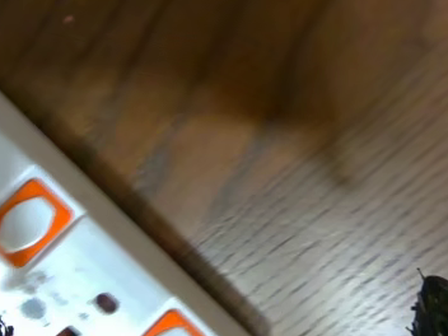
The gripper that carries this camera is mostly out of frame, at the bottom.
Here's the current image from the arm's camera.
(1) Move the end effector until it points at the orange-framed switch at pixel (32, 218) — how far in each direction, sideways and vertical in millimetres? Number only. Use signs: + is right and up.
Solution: [-43, 16]
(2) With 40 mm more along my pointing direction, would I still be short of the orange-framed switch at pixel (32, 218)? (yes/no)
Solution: no
